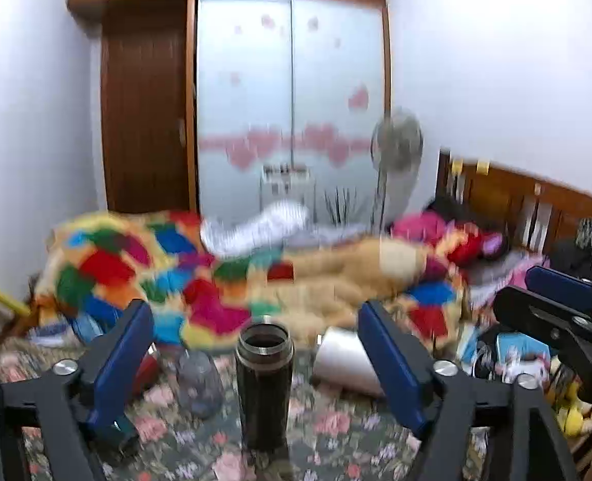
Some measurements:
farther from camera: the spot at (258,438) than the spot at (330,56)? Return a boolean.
False
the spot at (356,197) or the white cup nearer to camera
white cup
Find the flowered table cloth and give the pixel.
(337,476)
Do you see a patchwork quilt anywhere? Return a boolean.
True
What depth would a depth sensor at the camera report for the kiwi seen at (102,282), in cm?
No kiwi in this image.
